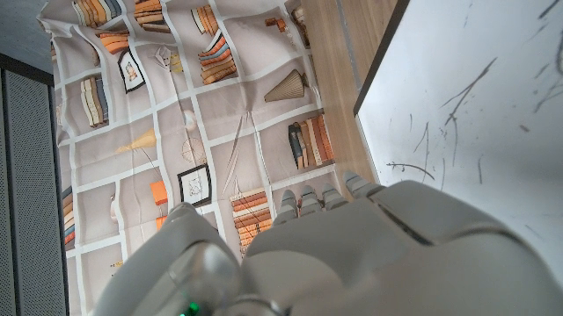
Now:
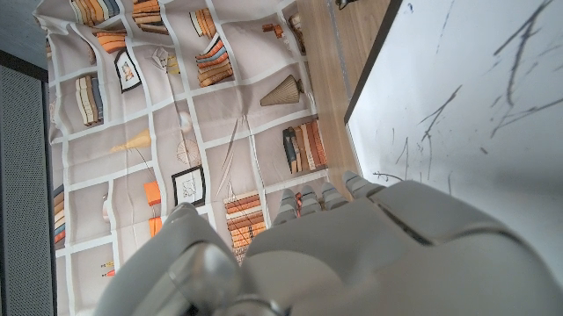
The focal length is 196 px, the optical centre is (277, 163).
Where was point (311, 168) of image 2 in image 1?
[318, 163]
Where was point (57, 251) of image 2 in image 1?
[67, 252]
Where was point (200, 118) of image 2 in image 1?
[204, 115]
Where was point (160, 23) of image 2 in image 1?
[162, 21]
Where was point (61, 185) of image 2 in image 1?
[69, 187]
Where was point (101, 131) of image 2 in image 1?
[107, 132]
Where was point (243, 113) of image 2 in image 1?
[247, 110]
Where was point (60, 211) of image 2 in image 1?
[69, 212]
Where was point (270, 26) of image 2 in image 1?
[273, 20]
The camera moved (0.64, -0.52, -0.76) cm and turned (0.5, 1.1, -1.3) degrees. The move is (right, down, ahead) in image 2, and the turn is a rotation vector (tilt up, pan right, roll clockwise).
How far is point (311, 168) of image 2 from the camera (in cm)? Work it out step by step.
Match in image 1: (318, 163)
Lens distortion: small
With the camera's turn undone = (318, 163) rotated by (-0.5, -1.1, 1.3) degrees = (314, 166)
Disparity in x = 314 - 311 = 3 px, too small to triangulate
Depth ~ 56.1 cm
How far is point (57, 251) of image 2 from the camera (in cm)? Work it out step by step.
Match in image 1: (67, 252)
Lens distortion: small, but non-square pixels can throw off triangulation
Depth ~ 58.9 cm
